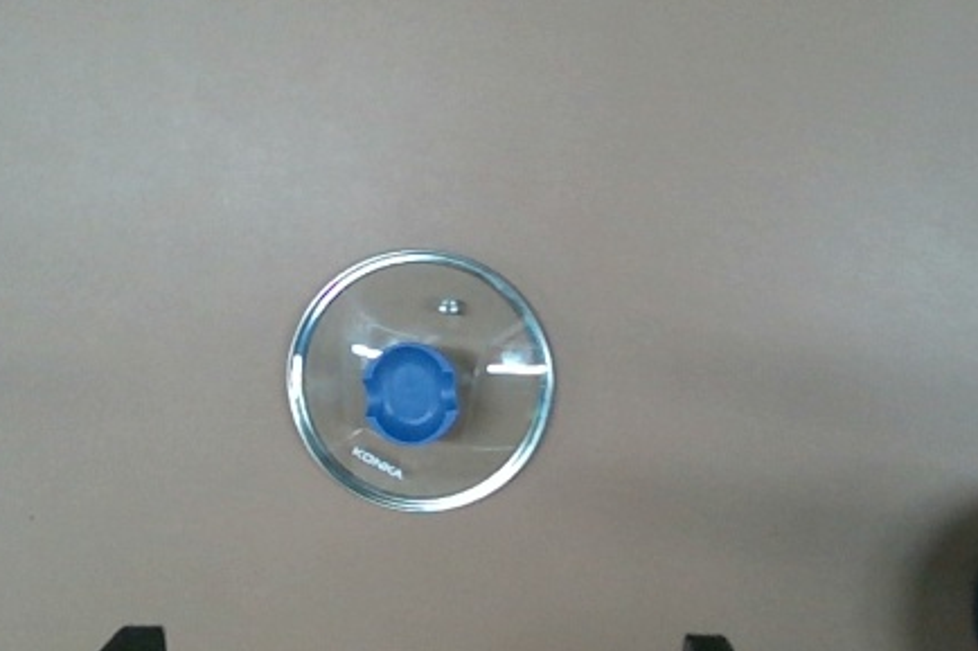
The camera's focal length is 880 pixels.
1. Tell me the width of the lid seen at (420, 361) in the real world. Report lengths in mm.
around 174 millimeters
2. How far back from the lens is the lid seen at (420, 361) in mm?
around 521 millimeters
